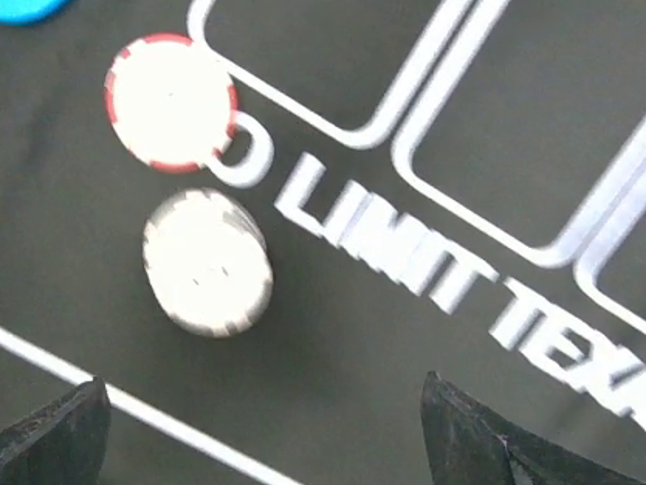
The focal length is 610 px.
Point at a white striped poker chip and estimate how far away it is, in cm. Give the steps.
Position in the image: (169, 89)
Edge pixels: (171, 34), (171, 171)
Span in the image = 171 - 34 = 137 px
Real span: about 4.1 cm
Depth = focal length * real span / span in the image = 610 * 4.1 / 137 = 18.3 cm
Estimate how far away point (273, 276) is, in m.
0.218
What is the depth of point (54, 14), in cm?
19.1
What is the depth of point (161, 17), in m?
0.191
